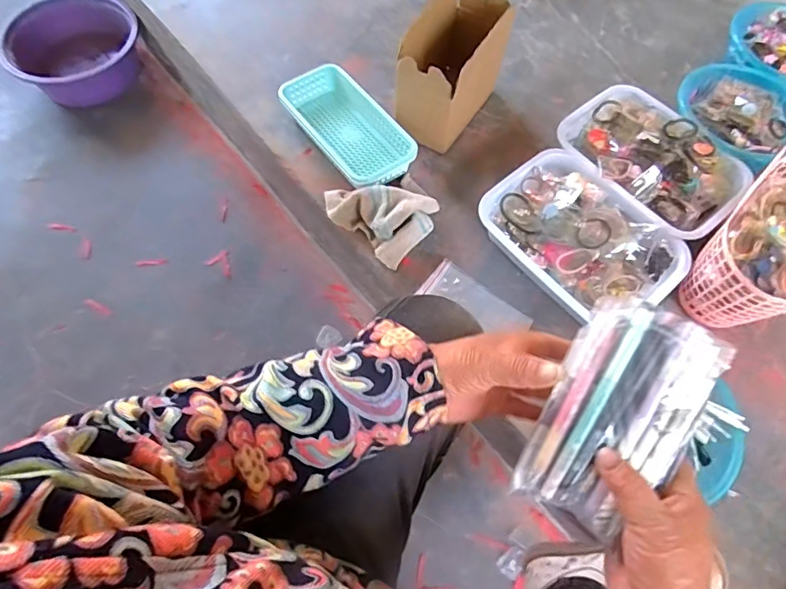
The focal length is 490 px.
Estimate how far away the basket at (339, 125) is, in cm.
85.9
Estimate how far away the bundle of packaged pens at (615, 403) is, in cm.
33.8
